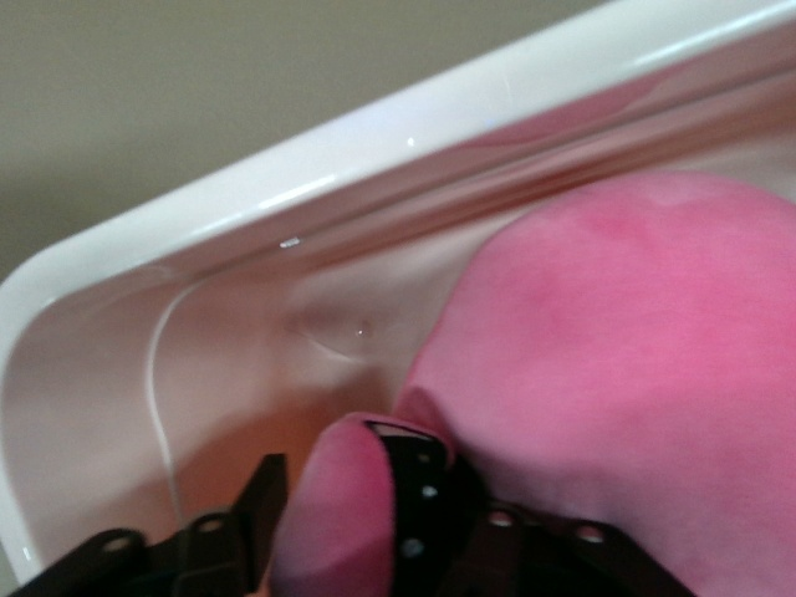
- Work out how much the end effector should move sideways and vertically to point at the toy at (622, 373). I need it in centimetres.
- 6.6 cm right and 4.6 cm up.
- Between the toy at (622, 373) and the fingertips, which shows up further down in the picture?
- The fingertips.
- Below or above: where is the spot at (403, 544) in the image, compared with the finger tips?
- Below.
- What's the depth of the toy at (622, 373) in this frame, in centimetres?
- Around 12.0 cm.
